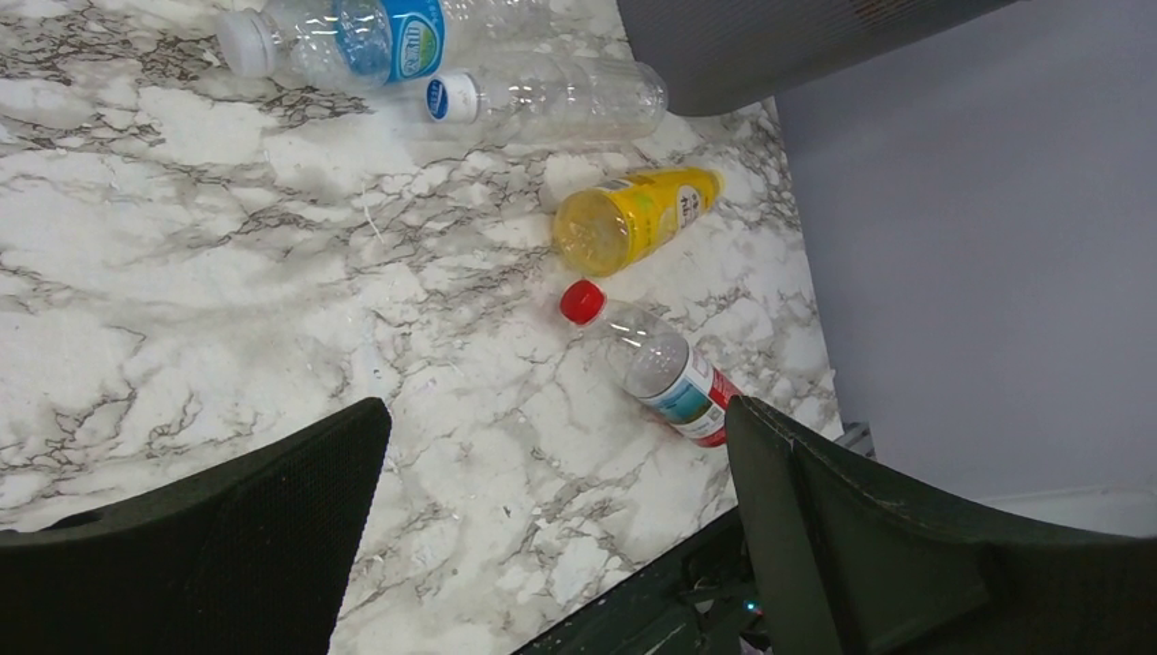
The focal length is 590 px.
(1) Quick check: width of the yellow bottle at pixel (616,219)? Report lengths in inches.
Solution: 2.4 inches
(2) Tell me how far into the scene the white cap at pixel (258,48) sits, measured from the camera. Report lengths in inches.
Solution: 11.8 inches
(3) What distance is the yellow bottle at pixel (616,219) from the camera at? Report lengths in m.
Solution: 0.430 meters
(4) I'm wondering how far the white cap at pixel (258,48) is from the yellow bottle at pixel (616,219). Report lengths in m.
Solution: 0.239 meters
